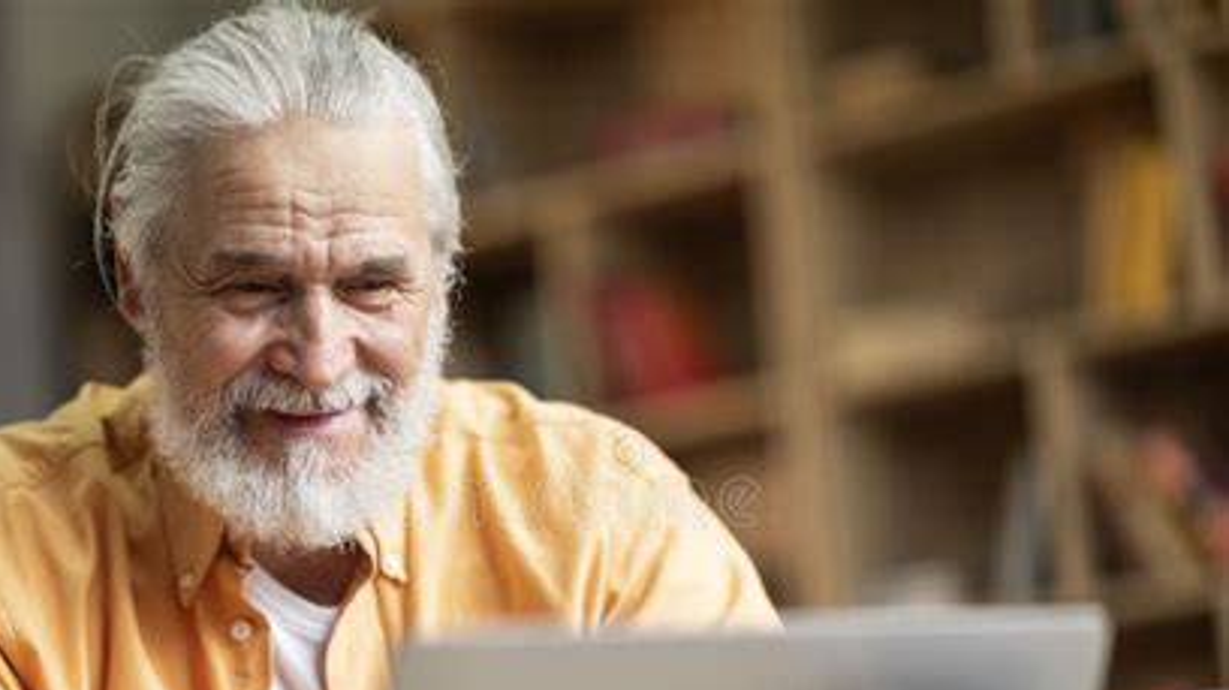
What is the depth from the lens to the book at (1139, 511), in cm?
385.4
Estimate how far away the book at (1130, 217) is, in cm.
389.6
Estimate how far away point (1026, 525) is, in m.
3.996
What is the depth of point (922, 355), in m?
4.105
